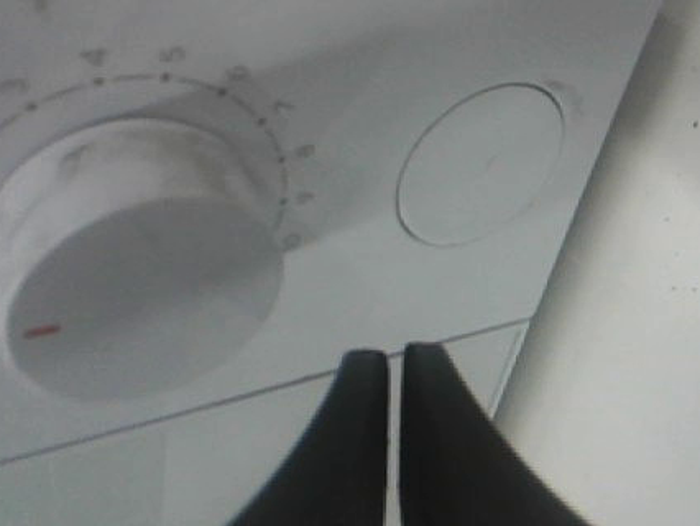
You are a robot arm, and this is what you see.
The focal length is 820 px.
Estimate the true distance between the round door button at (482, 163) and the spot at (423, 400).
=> 0.058 m
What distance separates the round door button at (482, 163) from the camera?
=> 0.144 m
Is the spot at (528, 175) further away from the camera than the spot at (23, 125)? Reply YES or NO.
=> YES
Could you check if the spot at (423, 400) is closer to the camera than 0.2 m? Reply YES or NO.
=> YES
